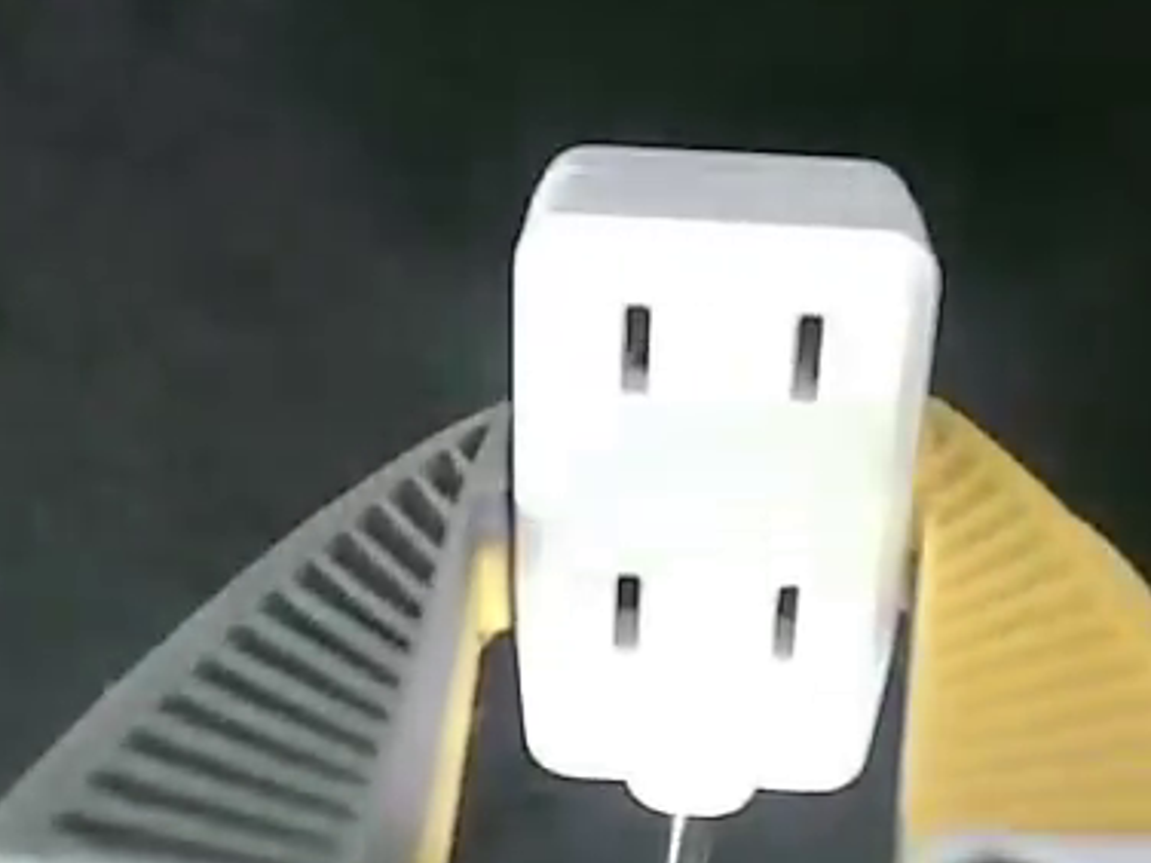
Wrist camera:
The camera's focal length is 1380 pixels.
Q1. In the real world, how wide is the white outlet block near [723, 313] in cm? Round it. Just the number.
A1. 3

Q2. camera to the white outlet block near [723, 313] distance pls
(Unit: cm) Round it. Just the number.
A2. 10

